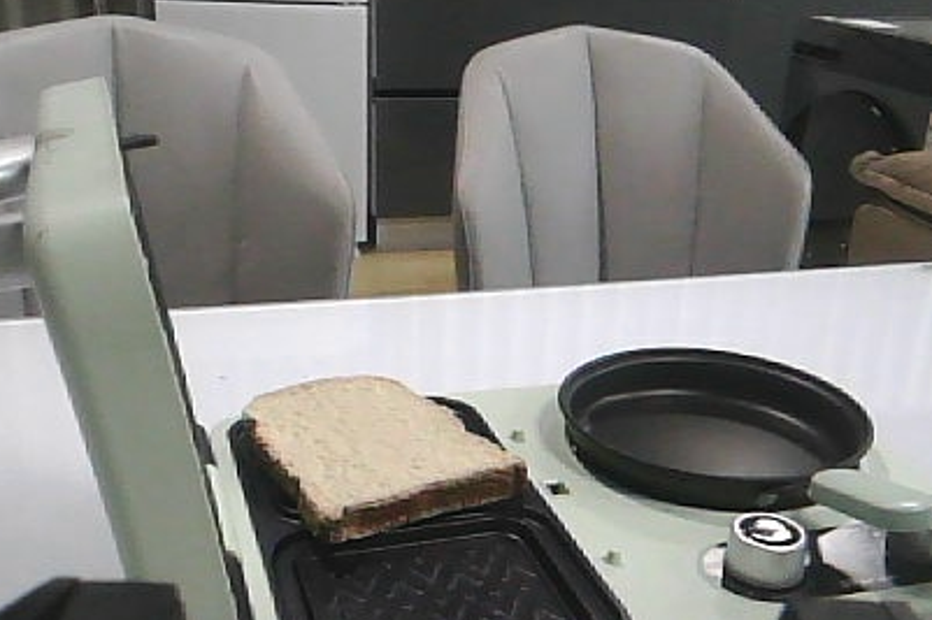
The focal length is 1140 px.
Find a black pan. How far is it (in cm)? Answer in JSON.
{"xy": [712, 430], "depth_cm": 63.9}
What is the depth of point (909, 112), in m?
2.097
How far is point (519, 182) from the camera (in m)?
1.391
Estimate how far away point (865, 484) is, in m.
0.499
